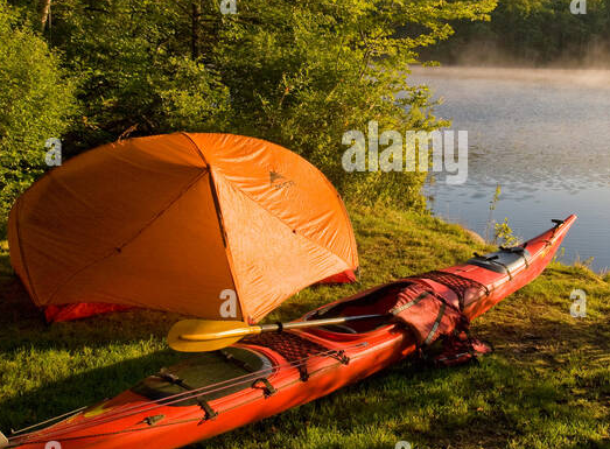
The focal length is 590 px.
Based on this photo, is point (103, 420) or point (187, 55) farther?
point (187, 55)

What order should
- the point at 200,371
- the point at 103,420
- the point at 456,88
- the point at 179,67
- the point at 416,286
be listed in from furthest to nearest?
the point at 456,88
the point at 179,67
the point at 416,286
the point at 200,371
the point at 103,420

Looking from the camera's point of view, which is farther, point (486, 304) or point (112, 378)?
point (486, 304)

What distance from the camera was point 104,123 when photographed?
12.5m

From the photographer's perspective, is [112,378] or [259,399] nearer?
[259,399]

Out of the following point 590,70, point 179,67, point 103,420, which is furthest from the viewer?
point 590,70

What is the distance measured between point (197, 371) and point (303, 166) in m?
3.68

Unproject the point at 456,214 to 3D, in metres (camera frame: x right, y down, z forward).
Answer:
(3.96, -0.28, 14.71)

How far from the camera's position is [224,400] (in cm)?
464

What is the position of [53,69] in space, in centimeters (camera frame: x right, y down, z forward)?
(-382, -246, 1008)

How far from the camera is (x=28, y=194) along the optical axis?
7297 millimetres

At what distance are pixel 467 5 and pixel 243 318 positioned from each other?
836 cm

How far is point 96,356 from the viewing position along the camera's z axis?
6.22 metres

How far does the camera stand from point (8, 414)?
5196mm

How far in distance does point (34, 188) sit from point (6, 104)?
9.19 feet

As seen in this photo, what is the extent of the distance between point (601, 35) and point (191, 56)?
176 ft

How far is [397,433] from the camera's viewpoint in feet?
15.8

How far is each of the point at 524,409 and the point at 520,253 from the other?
3.41 meters

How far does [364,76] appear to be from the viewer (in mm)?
12477

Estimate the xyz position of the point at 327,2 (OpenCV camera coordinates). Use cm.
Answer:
(58, -485, 1289)

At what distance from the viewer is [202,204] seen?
6.57m

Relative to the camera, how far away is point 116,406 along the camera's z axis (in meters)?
4.53

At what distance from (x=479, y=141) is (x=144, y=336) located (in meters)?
19.0
